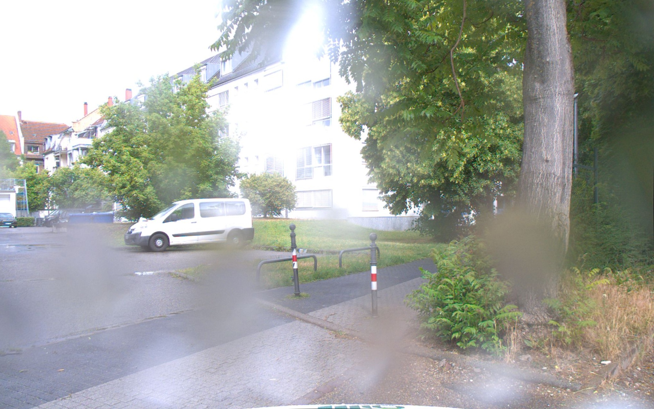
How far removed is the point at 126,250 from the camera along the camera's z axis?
2160 cm

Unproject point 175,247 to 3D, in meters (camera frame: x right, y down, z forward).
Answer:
(-5.90, 1.65, 20.69)

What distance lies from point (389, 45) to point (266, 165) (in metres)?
40.0

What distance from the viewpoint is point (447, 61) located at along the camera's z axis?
659 centimetres

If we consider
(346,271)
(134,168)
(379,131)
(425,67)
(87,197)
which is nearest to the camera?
(425,67)

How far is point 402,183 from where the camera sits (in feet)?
69.8

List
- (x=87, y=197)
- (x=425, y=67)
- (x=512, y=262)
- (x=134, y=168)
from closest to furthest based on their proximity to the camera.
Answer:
(x=512, y=262) < (x=425, y=67) < (x=134, y=168) < (x=87, y=197)

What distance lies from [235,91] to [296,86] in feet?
30.8

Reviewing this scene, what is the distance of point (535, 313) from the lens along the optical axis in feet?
17.0

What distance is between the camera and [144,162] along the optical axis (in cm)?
2922

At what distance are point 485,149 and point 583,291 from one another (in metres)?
15.8

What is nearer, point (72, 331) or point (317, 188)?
point (72, 331)

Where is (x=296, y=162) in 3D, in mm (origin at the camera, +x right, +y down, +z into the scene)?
(-2705, -2850, 42062)

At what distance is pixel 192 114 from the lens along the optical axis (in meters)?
29.0

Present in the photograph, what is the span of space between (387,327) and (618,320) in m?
2.47

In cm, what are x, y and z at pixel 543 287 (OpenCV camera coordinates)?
(201, 78, 526)

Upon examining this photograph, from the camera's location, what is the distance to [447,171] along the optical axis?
20.5 meters

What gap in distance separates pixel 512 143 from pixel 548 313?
58.8ft

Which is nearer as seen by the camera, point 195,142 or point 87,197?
point 195,142

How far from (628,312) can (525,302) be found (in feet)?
4.13

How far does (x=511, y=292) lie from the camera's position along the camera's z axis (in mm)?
5105

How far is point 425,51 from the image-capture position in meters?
6.73
